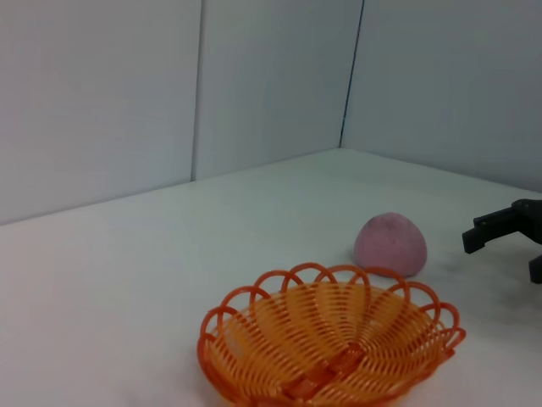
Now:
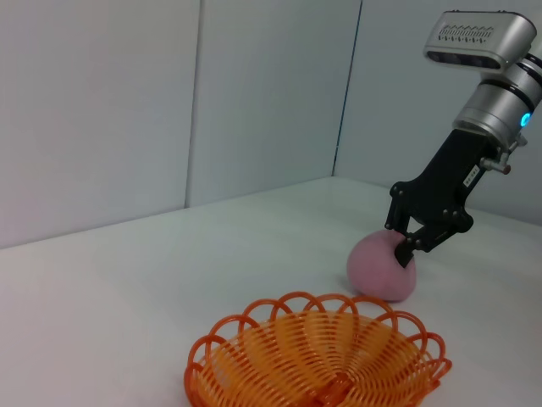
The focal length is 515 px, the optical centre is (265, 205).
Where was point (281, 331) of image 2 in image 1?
[292, 302]
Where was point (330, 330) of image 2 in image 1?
[342, 300]
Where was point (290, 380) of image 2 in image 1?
[302, 350]
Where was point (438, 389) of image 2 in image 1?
[452, 358]
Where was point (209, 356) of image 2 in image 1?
[221, 327]
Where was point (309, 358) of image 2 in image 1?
[321, 328]
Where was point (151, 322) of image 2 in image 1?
[161, 294]
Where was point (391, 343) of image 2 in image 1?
[403, 313]
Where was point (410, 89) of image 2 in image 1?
[419, 58]
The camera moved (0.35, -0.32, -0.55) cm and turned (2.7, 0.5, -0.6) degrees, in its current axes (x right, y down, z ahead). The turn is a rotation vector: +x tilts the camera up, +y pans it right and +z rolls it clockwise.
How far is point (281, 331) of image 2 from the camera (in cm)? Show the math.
Match in image 1: (292, 302)
Lens distortion: small
Without the rotation = (292, 302) rotated by (-2.7, -0.5, 0.6) degrees = (287, 328)
Parallax in x = 287 - 281 = 6 px, too small to triangulate
Depth by eye: about 33.7 cm
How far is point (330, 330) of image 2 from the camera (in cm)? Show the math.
Match in image 1: (342, 300)
Lens distortion: small
Without the rotation = (342, 300) rotated by (-2.7, -0.5, 0.6) degrees = (337, 326)
Parallax in x = 337 - 330 = 7 px, too small to triangulate
Depth by eye: about 35.3 cm
